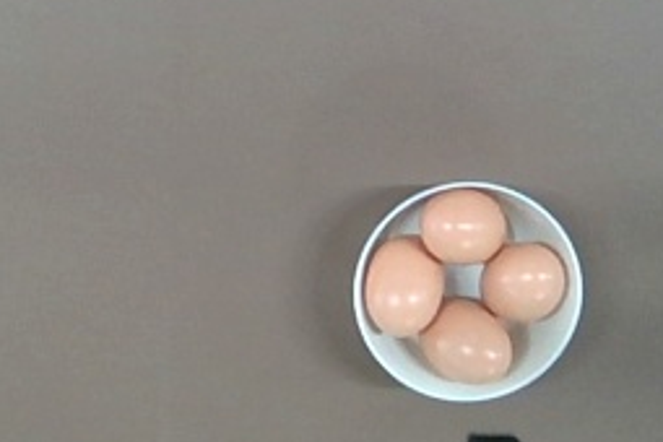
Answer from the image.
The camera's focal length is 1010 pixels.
**Question:** What width must the gripper clear to close on the orange-brown egg at x=526, y=282?
a) 42 millimetres b) 77 millimetres
**Answer:** a

